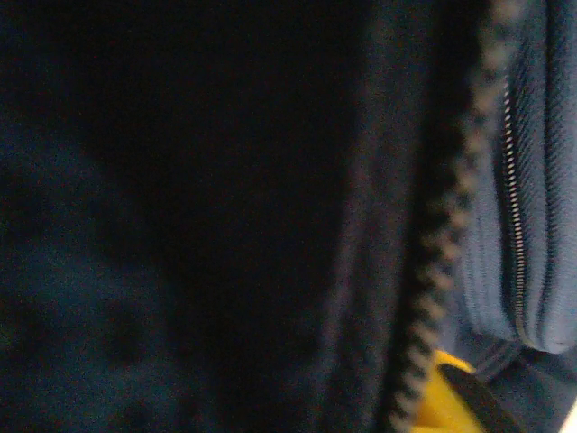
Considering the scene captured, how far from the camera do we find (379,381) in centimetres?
5.8

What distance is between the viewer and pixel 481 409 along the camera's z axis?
0.053 m

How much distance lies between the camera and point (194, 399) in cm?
6.0

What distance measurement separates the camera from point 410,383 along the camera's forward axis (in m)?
0.058
